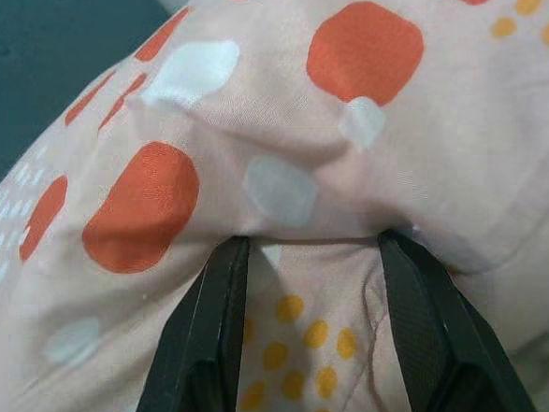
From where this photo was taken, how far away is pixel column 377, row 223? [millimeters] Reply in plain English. Pixel column 377, row 223 sits 101 mm from the camera.
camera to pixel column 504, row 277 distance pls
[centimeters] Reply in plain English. The estimated depth of pixel column 504, row 277 from the camera is 8.7 cm.
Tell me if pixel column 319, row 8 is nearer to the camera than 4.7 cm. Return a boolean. False
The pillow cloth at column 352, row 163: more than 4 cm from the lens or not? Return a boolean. True
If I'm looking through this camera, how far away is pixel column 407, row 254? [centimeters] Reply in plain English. In camera coordinates, pixel column 407, row 254 has a depth of 9.4 cm.
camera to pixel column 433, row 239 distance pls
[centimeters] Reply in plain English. From the viewpoint of this photo, pixel column 433, row 239 is 9.2 cm away.
